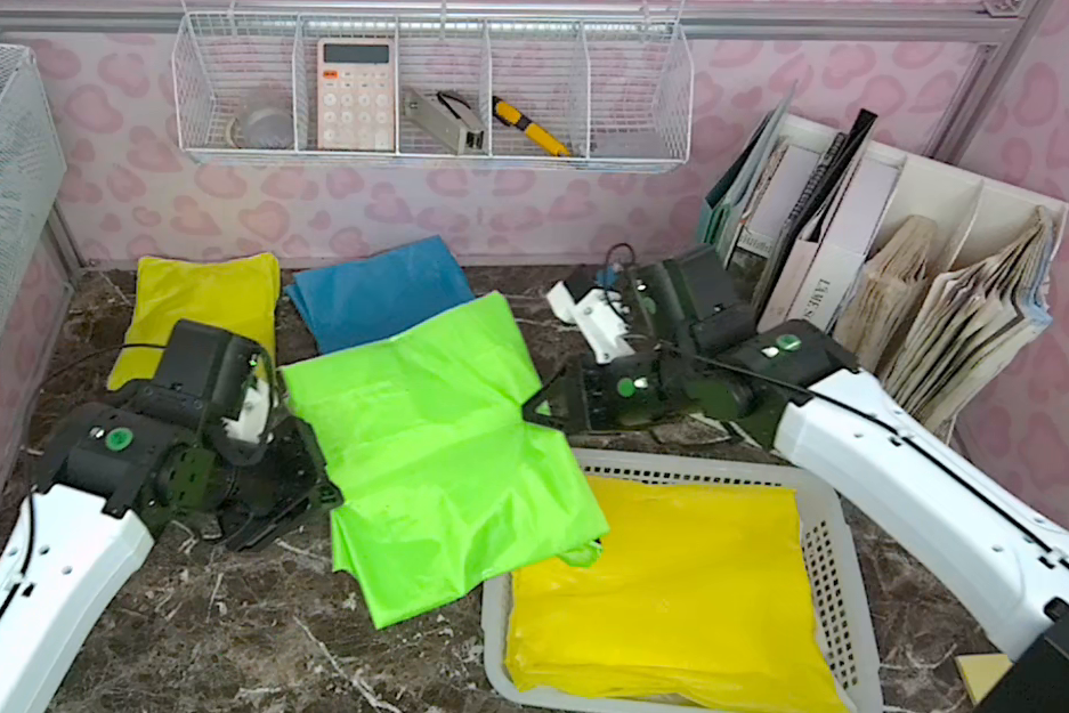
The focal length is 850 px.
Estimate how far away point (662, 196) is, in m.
1.189
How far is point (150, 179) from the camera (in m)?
1.169
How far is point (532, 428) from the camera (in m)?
0.771
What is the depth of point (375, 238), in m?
1.240
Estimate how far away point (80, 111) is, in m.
1.093
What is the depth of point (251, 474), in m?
0.618
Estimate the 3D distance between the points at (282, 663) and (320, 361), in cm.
32.7
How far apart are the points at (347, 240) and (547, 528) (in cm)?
63.1
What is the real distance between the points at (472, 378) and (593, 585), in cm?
24.4
